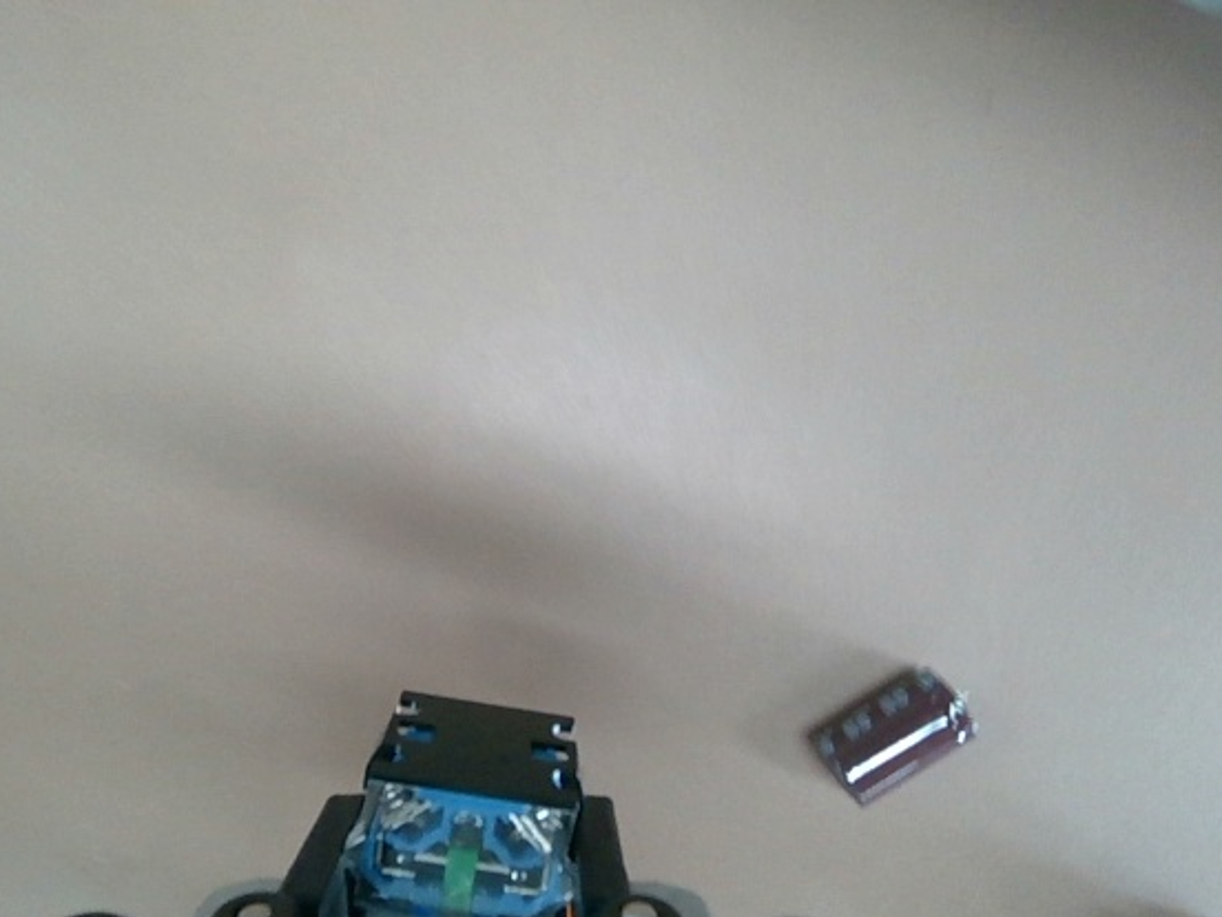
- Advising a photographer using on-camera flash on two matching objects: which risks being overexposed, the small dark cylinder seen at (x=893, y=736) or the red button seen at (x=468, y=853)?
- The red button
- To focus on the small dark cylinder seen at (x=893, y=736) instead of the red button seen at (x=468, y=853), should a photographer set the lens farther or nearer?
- Farther
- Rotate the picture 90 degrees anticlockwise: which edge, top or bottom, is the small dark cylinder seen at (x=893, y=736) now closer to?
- Top
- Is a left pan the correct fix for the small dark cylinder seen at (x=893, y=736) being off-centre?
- No
